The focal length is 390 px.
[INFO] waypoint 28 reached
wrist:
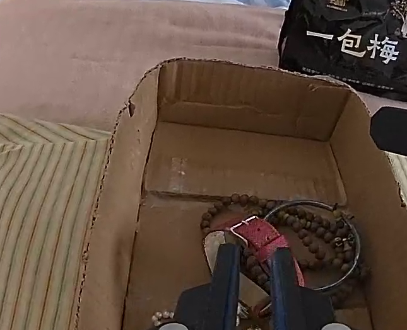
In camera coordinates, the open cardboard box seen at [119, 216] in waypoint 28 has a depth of 22.3 cm.
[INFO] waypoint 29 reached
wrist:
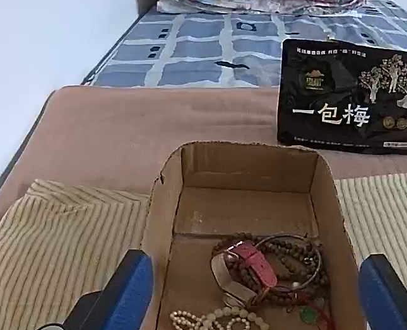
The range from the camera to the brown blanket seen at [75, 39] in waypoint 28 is 43.0 cm.
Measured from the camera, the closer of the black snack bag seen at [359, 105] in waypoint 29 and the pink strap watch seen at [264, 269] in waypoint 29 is the pink strap watch.
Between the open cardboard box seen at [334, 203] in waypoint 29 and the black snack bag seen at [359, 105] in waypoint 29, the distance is 20.5 cm.
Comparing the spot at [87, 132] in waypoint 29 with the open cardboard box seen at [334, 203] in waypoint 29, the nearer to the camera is the open cardboard box seen at [334, 203] in waypoint 29.
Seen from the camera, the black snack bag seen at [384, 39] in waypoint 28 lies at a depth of 37.9 cm.
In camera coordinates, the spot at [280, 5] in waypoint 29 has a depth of 116.5 cm.
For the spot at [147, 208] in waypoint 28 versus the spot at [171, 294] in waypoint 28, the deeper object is the spot at [147, 208] in waypoint 28.
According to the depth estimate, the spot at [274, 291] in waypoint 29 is 33.0 cm from the camera.
